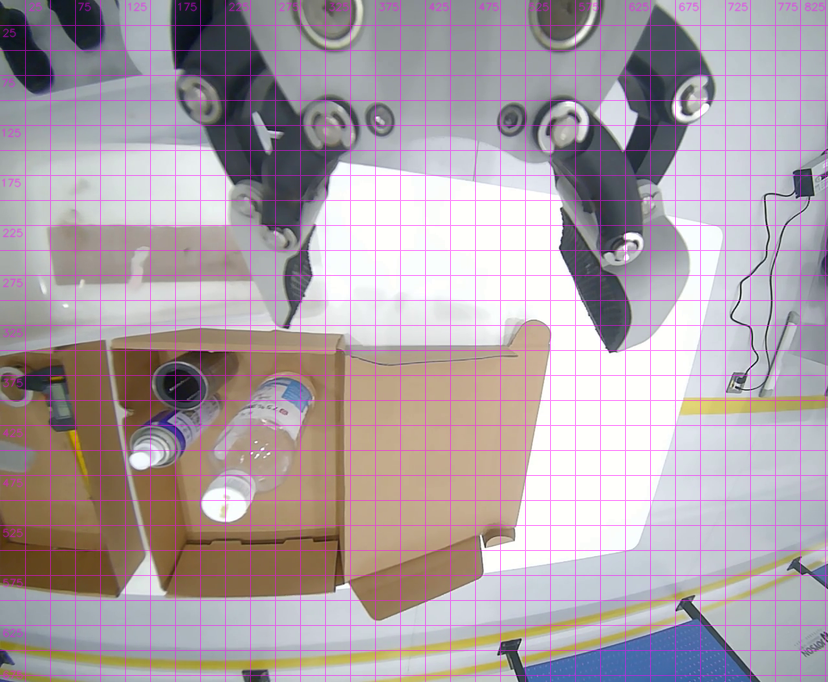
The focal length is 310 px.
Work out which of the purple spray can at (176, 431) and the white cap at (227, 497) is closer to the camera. The white cap is nearer.
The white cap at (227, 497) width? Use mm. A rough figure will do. Roughly 29 mm.
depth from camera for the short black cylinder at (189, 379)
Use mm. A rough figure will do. I'd say 299 mm.
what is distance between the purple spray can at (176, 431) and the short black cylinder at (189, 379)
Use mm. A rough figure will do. Looks like 50 mm.
